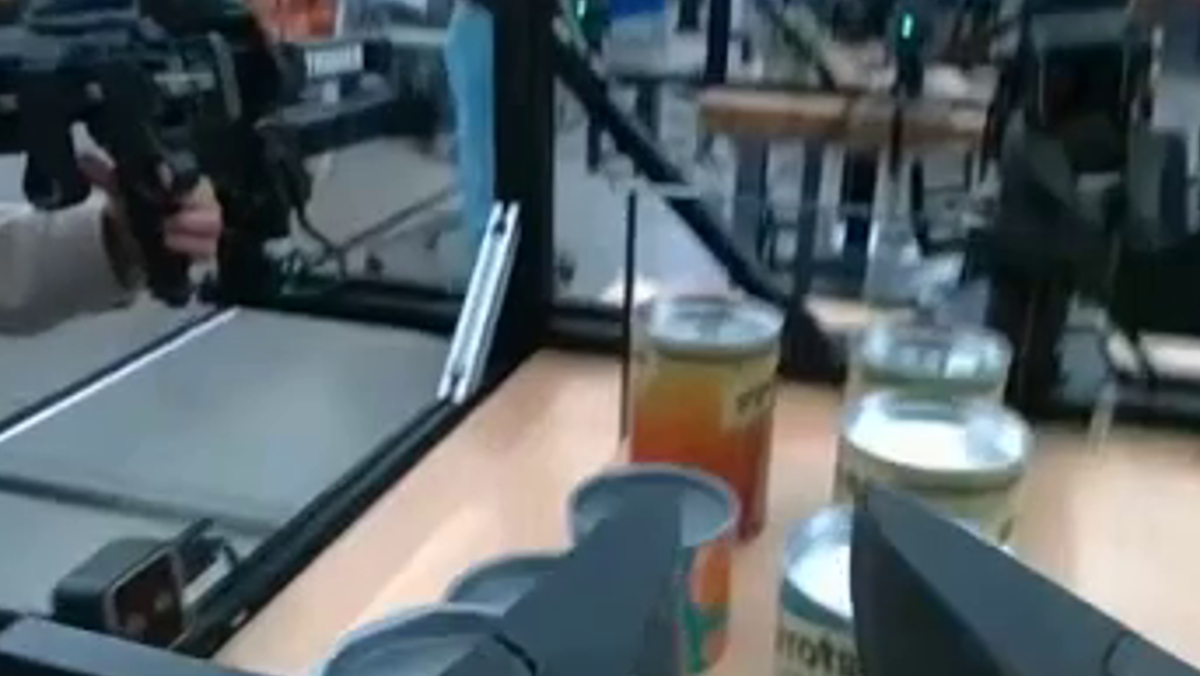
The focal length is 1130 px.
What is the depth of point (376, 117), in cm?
106.6
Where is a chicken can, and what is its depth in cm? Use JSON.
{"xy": [708, 341], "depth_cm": 47.6}
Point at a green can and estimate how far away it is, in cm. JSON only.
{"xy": [939, 450], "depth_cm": 38.8}
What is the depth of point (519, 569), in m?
0.39
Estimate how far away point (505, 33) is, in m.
0.80
